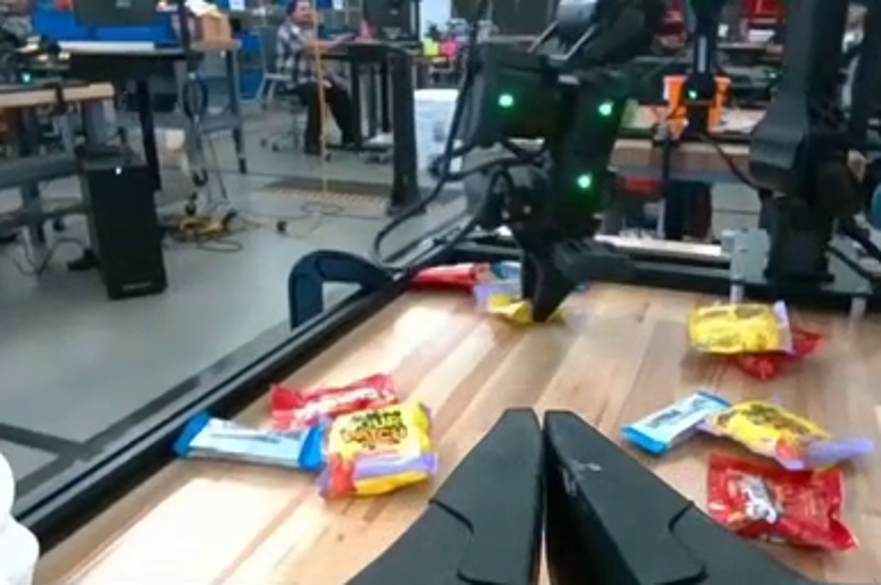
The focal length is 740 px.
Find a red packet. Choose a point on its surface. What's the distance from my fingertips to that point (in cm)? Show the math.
Where the fingertips would meet: at (547, 448), depth ~ 11.0 cm
Red packet: at (781, 506), depth ~ 38.5 cm
Forward = object depth - fingertip depth = 38.5 - 11.0 = 27.5 cm
Right of the fingertips ~ 14.8 cm
Down from the fingertips ~ 7.8 cm
Distance = sqrt(forward**2 + right**2 + down**2) = sqrt(27.5**2 + 14.8**2 + 7.8**2) = 32.2 cm
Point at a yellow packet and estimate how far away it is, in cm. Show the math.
Position in the image: (731, 327)
Edges: (689, 327), (788, 327)
Span in the image = 788 - 689 = 99 px
Actual span ~ 7.5 cm
Distance from the camera = focal length * actual span / span in the image = 740 * 7.5 / 99 = 56.1 cm
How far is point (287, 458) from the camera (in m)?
0.431
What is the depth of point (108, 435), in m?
2.188
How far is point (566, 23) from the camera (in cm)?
56.8
